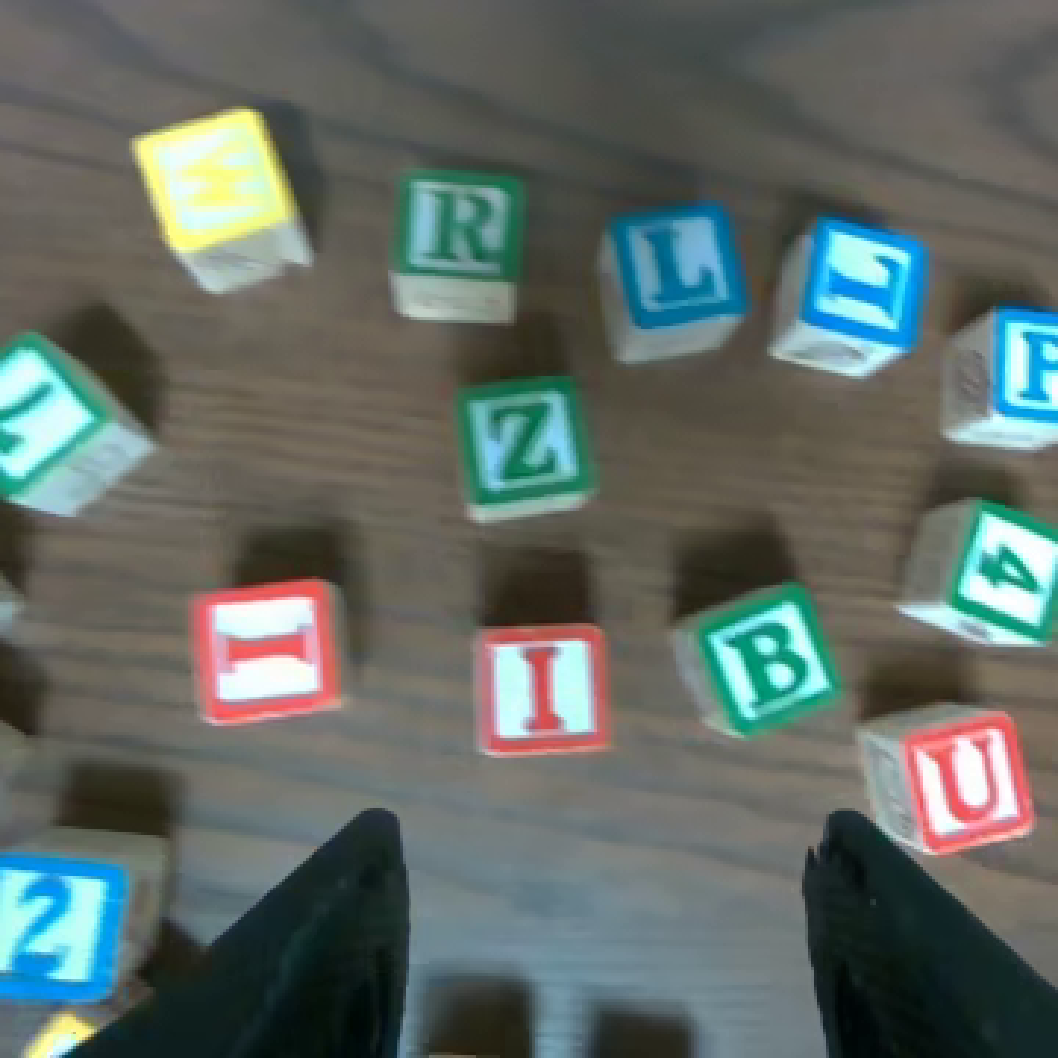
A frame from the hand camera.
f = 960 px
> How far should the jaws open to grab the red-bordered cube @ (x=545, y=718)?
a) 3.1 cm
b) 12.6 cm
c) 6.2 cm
a) 3.1 cm
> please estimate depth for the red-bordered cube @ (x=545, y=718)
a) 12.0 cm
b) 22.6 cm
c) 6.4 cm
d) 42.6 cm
b) 22.6 cm
